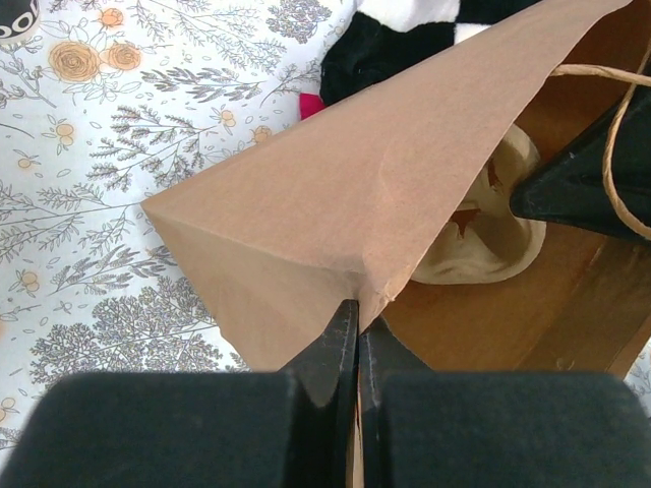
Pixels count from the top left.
Estimate the real-world distance between the point at column 393, row 188 and the point at column 339, row 62. Answer in cm.
approx 35.6 centimetres

From where the camera is, is the point at column 48, row 199 the more distant one compared to the point at column 49, row 413?
yes

From the point at column 89, row 92, how far is the point at column 306, row 46 (cm)?
I get 21.6 centimetres.

How far from the camera would you say the point at column 339, row 62 is (cm)?
It's about 46.6 centimetres away.

